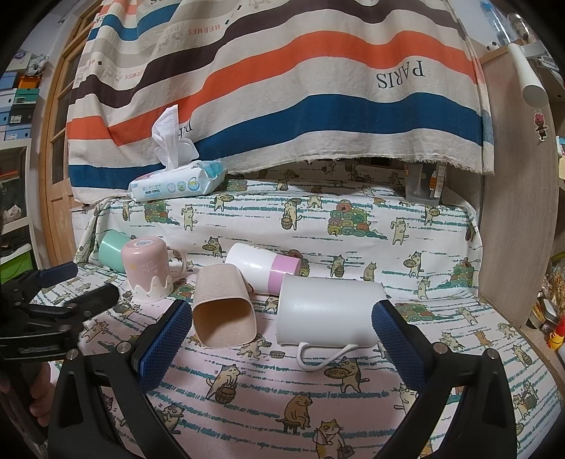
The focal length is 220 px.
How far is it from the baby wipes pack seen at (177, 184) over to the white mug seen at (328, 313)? 14.0 inches
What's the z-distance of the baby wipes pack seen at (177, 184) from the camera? 14.8 inches
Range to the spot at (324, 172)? 19.6 inches
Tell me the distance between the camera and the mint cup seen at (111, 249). 14.7 inches
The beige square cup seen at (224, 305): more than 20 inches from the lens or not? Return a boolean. false
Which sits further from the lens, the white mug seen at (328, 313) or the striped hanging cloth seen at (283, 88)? the striped hanging cloth
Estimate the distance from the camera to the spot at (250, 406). 5.8 inches
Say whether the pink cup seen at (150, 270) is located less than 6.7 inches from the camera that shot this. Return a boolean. false
